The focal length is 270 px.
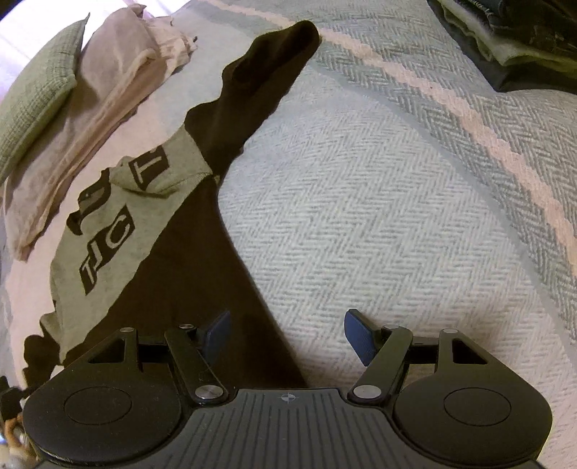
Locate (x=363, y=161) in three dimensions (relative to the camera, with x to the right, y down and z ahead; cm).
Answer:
(6.0, -7.5, 20.8)

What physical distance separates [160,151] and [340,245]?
0.246 metres

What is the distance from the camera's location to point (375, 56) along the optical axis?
0.238 metres

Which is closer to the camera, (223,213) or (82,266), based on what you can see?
(223,213)

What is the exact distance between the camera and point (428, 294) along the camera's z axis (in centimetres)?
16.5

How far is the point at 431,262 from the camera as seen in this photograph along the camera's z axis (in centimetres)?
16.9

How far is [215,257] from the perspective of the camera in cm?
22.5

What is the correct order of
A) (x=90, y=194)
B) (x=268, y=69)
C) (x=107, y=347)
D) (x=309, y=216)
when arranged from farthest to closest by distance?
(x=90, y=194), (x=268, y=69), (x=309, y=216), (x=107, y=347)

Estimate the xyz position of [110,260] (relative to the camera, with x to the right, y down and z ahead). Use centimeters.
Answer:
(-24.3, 1.3, 30.2)

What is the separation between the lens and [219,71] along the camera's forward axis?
33.9 cm

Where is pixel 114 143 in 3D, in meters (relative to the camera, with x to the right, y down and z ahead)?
(-0.350, -0.213, 0.416)

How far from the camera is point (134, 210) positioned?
11.93 inches

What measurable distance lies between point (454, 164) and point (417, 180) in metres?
0.038

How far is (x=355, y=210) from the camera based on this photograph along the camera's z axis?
0.655ft

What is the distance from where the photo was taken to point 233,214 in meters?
0.240

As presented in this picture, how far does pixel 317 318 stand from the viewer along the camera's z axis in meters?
0.188

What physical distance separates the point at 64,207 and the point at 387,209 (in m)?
0.657

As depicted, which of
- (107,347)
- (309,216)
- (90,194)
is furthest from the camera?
(90,194)

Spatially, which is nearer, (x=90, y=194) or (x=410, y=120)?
(x=410, y=120)

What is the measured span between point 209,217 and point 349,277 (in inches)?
5.48

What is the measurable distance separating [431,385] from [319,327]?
0.132 meters

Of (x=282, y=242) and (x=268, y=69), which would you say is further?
(x=268, y=69)

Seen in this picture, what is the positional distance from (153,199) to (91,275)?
167 mm
